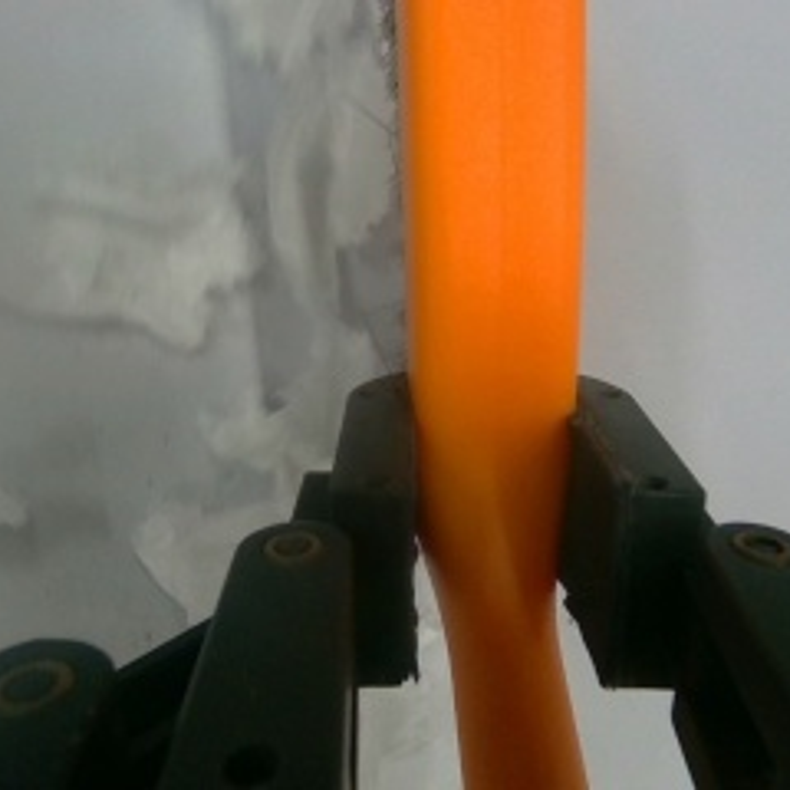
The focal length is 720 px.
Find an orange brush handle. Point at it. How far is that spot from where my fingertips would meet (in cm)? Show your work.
Where the fingertips would meet: at (476, 436), depth ≈ 11.2 cm
Orange brush handle: at (492, 51), depth ≈ 8.2 cm
Ahead = object depth - fingertip depth = 8.2 - 11.2 = -3.0 cm
Right of the fingertips ≈ -0.1 cm
Down from the fingertips ≈ -4.6 cm
Straight-line distance = √(ahead² + right² + down²) = √((-3.0)² + (-0.1)² + (-4.6)²) = 5.5 cm
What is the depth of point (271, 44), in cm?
17.7
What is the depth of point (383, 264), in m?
0.18
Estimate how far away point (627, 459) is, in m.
0.08
